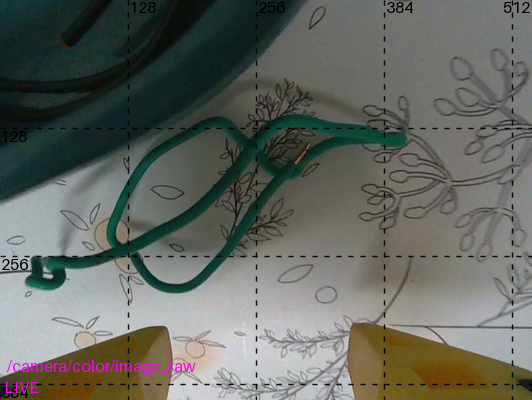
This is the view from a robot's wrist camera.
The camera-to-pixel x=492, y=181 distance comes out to 9.7 cm.
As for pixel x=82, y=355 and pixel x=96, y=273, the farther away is pixel x=96, y=273.
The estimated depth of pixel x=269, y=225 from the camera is 10.8 cm.
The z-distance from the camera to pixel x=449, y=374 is 7.2 cm.
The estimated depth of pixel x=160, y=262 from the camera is 11.5 cm.
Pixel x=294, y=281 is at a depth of 11.1 cm.
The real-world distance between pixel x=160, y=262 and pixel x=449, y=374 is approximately 8.3 cm.
